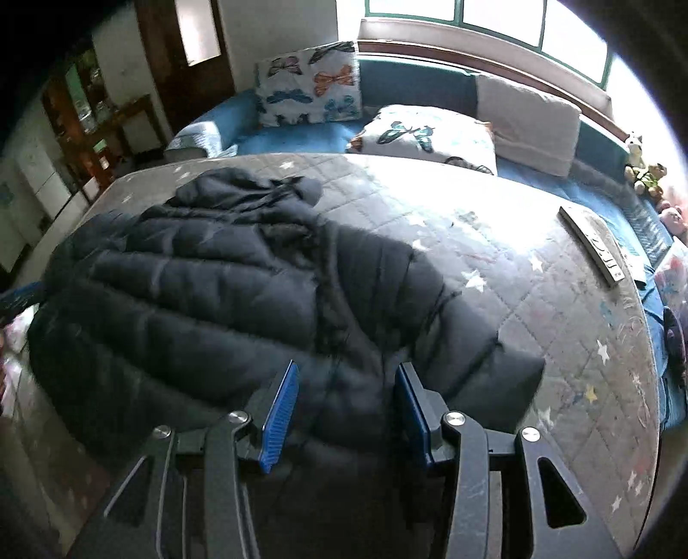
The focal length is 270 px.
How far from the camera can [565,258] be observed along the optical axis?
251 mm

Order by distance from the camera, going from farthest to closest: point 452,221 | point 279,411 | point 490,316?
1. point 452,221
2. point 490,316
3. point 279,411

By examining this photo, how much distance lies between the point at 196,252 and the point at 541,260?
0.357 metres

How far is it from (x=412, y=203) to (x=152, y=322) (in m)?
0.303

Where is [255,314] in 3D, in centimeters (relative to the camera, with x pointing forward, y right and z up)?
(14.5, -5.0, -1.1)

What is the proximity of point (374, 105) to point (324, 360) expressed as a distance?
1.543 metres

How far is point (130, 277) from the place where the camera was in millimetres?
165

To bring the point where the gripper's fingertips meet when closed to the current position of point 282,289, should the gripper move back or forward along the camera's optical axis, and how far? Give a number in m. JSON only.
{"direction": "forward", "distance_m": 0.027}

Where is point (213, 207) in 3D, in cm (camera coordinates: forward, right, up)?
(22.0, -12.3, 8.5)

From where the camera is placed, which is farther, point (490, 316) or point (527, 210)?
point (527, 210)

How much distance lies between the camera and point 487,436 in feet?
0.214

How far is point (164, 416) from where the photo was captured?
0.112 meters

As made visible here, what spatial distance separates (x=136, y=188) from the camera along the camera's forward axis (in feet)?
1.321

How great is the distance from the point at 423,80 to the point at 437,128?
46.8 centimetres

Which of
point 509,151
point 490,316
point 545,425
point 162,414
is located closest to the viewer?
point 162,414

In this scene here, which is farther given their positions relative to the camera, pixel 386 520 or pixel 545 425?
pixel 545 425

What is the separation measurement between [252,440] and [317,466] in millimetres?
55

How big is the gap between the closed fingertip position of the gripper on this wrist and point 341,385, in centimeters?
0.9

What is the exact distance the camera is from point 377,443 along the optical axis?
0.111 meters

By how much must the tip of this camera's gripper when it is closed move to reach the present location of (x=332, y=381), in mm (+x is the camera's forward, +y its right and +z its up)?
(-2, -7, -6)

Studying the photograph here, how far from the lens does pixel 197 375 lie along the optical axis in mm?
125

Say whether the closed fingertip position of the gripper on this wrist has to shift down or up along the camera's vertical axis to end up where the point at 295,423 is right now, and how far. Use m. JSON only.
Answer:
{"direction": "down", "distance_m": 0.027}

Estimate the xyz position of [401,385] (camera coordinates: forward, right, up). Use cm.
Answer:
(10.3, 2.4, -3.7)

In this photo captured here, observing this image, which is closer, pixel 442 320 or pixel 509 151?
pixel 442 320

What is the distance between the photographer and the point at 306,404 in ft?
0.401

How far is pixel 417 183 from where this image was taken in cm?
33.7

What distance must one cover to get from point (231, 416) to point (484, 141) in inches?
49.98
